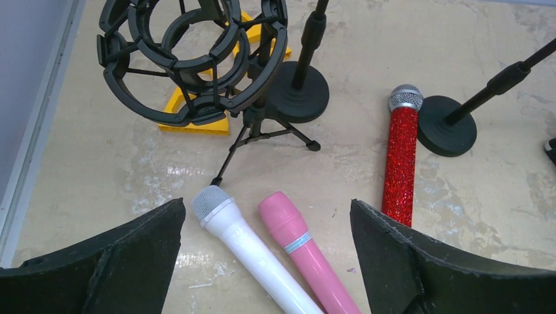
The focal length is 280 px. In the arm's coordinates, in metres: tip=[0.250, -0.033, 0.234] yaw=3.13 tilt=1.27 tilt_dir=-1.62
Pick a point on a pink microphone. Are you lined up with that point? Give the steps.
Pink microphone: at (282, 219)
Going straight down, the gripper lands at: (252, 248)
Offset right in the picture ≈ 0.035 m
Offset up in the picture ≈ 0.032 m
Picture right, in the arm's axes = (cos(yaw), sin(yaw)) = (cos(3.13), sin(3.13)) = (-1.000, 0.012)
Picture up, in the arm's axes = (-sin(yaw), cos(yaw)) = (-0.012, -1.000)
Move = offset right × picture right + offset up × picture up = 0.035 × (-1.000, 0.012) + 0.032 × (-0.012, -1.000) = (-0.035, -0.032) m
Goal = tip + move = (0.250, -0.033) + (-0.035, -0.032) = (0.215, -0.065) m
Length of the move = √((-0.035)² + (-0.032)²) = 0.047 m
Lined up (within 0.02 m)? 0.047 ≥ 0.02, so no
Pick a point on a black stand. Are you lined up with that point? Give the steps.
Black stand: at (446, 135)
Going straight down, the gripper lands at: (252, 248)
Offset right in the picture ≈ 0.300 m
Offset up in the picture ≈ 0.178 m
Picture right, in the arm's axes = (cos(yaw), sin(yaw)) = (cos(3.13), sin(3.13)) = (-1.000, 0.012)
Picture up, in the arm's axes = (-sin(yaw), cos(yaw)) = (-0.012, -1.000)
Move = offset right × picture right + offset up × picture up = 0.300 × (-1.000, 0.012) + 0.178 × (-0.012, -1.000) = (-0.302, -0.174) m
Goal = tip + move = (0.250, -0.033) + (-0.302, -0.174) = (-0.052, -0.207) m
Length of the move = √((-0.302)² + (-0.174)²) = 0.349 m
Lined up (within 0.02 m)? 0.349 ≥ 0.02, so no
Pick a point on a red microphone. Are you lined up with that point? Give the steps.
Red microphone: at (406, 97)
Going straight down, the gripper lands at: (252, 248)
Offset right in the picture ≈ 0.221 m
Offset up in the picture ≈ 0.222 m
Picture right, in the arm's axes = (cos(yaw), sin(yaw)) = (cos(3.13), sin(3.13)) = (-1.000, 0.012)
Picture up, in the arm's axes = (-sin(yaw), cos(yaw)) = (-0.012, -1.000)
Move = offset right × picture right + offset up × picture up = 0.221 × (-1.000, 0.012) + 0.222 × (-0.012, -1.000) = (-0.224, -0.219) m
Goal = tip + move = (0.250, -0.033) + (-0.224, -0.219) = (0.026, -0.252) m
Length of the move = √((-0.224)² + (-0.219)²) = 0.313 m
Lined up (within 0.02 m)? 0.313 ≥ 0.02, so no
